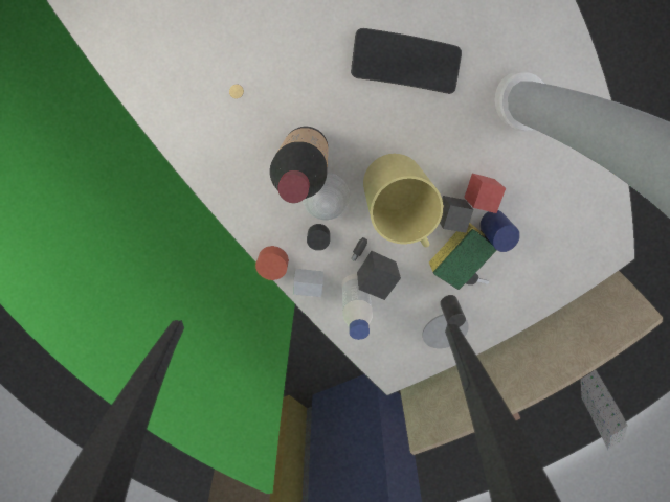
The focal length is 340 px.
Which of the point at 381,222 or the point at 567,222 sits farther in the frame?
the point at 567,222

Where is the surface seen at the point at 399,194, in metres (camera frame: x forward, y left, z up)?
(0.503, -0.097, 0.086)

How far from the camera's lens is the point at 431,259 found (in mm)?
562

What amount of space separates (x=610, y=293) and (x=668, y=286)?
2.013 m

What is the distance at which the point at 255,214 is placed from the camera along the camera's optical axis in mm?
523

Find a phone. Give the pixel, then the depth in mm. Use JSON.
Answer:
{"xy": [405, 61], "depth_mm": 399}

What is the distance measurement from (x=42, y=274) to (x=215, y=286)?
542 mm

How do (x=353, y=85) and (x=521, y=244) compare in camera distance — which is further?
(x=521, y=244)

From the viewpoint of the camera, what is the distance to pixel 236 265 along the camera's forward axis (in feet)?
3.775

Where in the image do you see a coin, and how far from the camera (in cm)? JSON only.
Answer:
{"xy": [236, 91], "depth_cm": 42.3}

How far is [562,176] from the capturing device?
485 mm

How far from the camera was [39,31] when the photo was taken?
2.116 ft

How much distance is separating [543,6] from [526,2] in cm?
3.2

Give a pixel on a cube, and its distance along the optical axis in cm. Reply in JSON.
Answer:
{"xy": [455, 214], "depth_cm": 48.2}

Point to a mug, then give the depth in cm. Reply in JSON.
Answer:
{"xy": [401, 200], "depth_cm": 50.8}

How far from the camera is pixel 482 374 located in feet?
0.314

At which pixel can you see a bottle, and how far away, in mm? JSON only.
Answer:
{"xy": [300, 164], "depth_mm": 338}

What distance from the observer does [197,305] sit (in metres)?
0.877

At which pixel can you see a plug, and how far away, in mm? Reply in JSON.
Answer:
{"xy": [359, 248], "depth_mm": 539}

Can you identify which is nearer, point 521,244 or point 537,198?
point 537,198

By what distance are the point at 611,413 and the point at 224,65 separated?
2937 mm

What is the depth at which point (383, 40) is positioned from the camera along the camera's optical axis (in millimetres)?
385

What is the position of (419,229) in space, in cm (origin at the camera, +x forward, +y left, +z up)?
(44.4, -11.2, 2.8)
